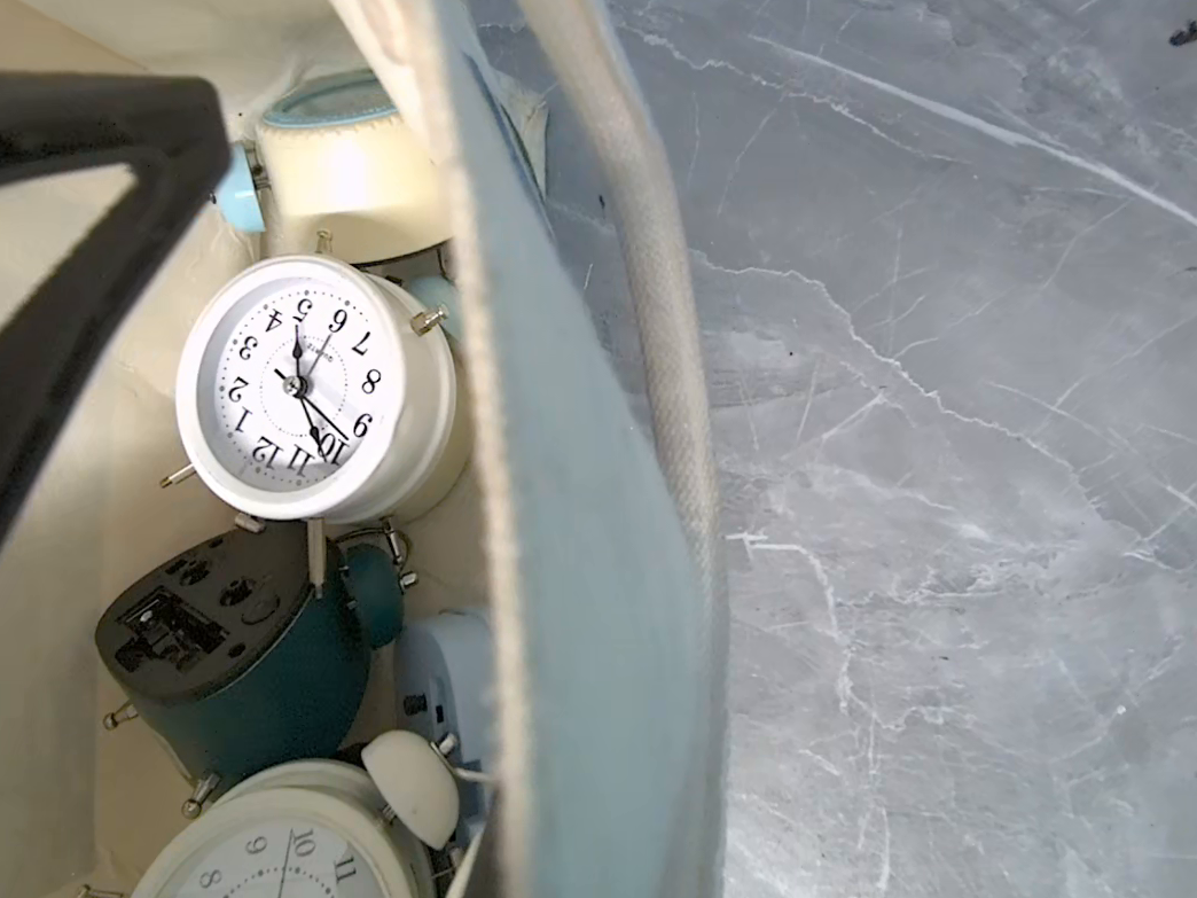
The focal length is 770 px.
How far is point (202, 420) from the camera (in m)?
0.270
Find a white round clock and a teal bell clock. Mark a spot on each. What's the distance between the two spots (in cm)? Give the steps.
White round clock: pixel (318, 381), depth ≈ 27.7 cm
Teal bell clock: pixel (234, 648), depth ≈ 26.3 cm
Gap across the image ≈ 8.8 cm
Depth gap = 27.7 - 26.3 = 1.4 cm
Straight-line distance = sqrt(gap across the image^2 + depth gap^2) = sqrt(8.8^2 + 1.4^2) = 8.9 cm
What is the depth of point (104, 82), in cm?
11.1
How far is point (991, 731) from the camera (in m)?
0.298
